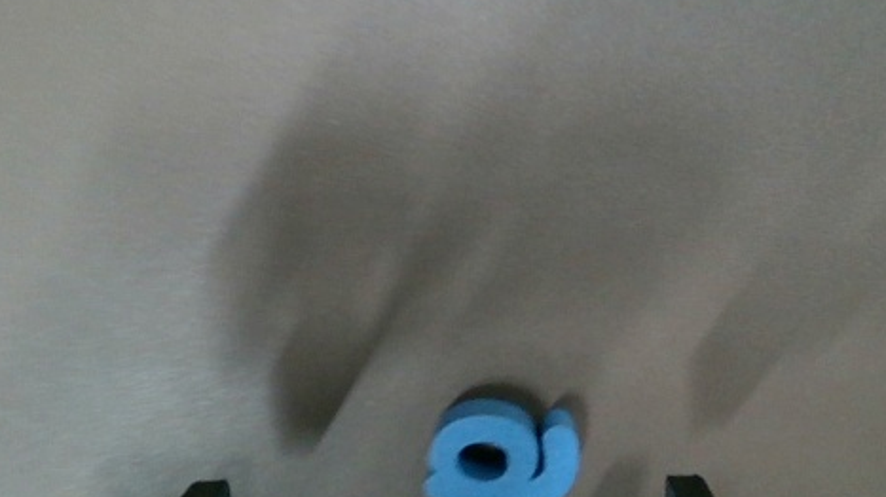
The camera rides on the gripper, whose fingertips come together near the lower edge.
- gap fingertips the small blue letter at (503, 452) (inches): 0.6
